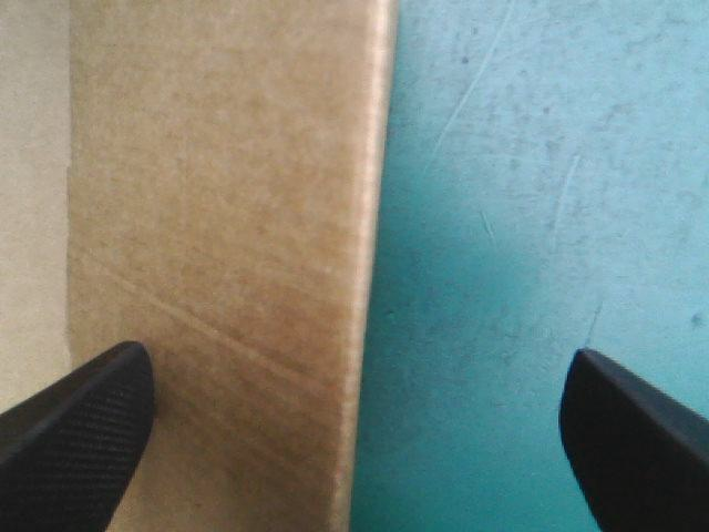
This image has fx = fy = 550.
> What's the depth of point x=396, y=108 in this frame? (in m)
It's roughly 0.187 meters from the lens.
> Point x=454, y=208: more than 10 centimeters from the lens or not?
yes
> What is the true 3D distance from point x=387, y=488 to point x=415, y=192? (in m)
Straight line: 0.112 meters.
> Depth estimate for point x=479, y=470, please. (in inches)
8.0 inches.
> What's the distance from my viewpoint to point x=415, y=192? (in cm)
About 19.0 centimeters from the camera.
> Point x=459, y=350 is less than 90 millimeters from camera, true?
no
